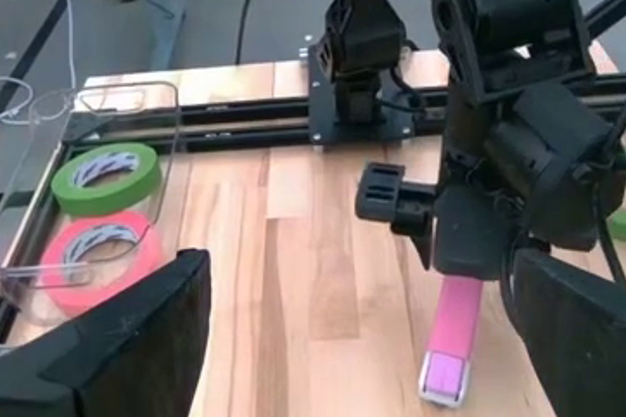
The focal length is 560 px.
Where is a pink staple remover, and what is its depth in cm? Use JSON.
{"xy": [445, 369], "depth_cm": 43.9}
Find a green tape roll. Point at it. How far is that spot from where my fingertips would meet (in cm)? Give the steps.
Where the fingertips would meet: at (369, 280), depth ≈ 11.0 cm
Green tape roll: at (89, 201), depth ≈ 60.8 cm
Forward = object depth − fingertip depth = 60.8 − 11.0 = 49.8 cm
Right of the fingertips ≈ -25.9 cm
Down from the fingertips ≈ 0.2 cm
Distance = √(forward² + right² + down²) = √(49.8² + (-25.9)² + 0.2²) = 56.1 cm
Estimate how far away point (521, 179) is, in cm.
31.8
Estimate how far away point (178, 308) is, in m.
0.09
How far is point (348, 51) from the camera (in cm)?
59.6
